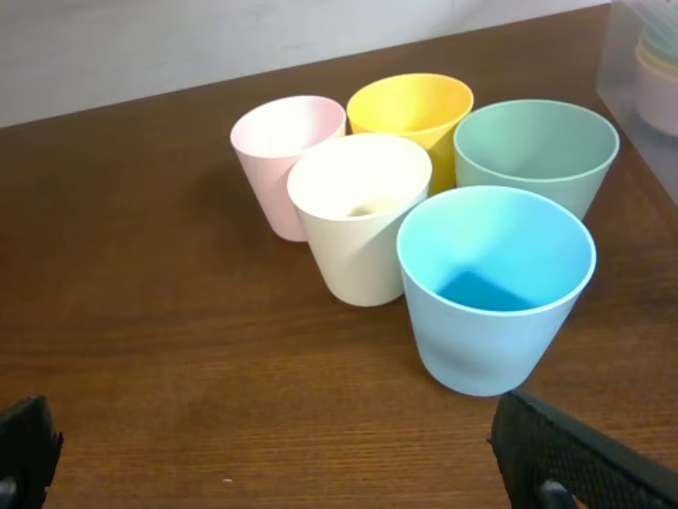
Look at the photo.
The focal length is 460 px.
In the pointing direction, the distance still to close between the jaws and the yellow bowl at 414,106 is 26 centimeters.
The arm's lateral step to align the jaws with the yellow bowl at 414,106 is 9 centimeters to the right.
In the plane normal to the approach direction, the tool must move to align with the container at 665,54 by 25 centimeters to the right and 6 centimeters up.
Looking down the gripper's axis, the fingertips are behind the container at 665,54 by 26 centimeters.
